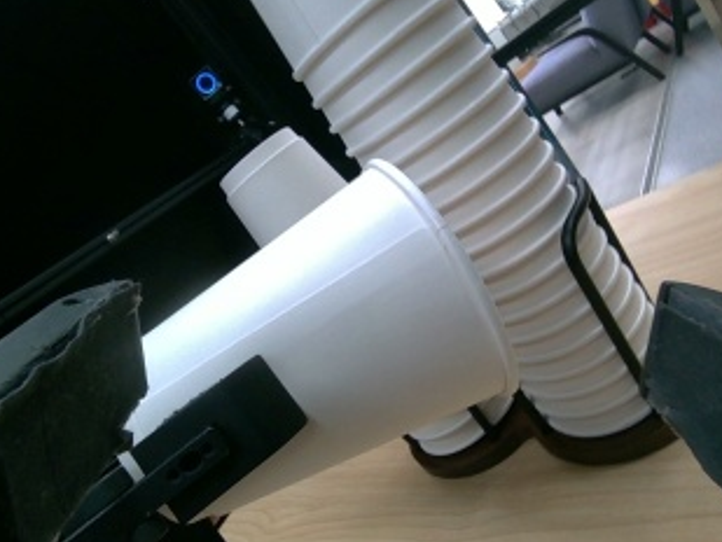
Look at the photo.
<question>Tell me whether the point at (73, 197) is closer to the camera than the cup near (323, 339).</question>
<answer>no</answer>
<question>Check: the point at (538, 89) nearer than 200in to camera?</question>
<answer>yes</answer>
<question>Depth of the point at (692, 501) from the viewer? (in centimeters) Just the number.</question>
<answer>23.0</answer>
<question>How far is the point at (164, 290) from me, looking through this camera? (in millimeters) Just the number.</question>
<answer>1190</answer>
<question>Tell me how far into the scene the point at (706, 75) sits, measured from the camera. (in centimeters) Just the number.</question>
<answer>248.2</answer>
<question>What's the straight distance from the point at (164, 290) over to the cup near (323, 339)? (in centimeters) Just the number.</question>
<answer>114.9</answer>
